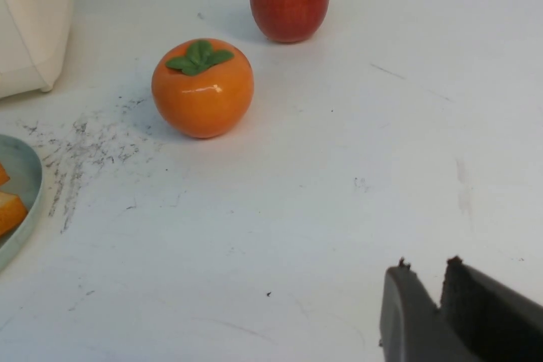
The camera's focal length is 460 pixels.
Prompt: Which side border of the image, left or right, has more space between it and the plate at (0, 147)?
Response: Right.

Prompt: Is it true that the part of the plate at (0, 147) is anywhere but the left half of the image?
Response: No.

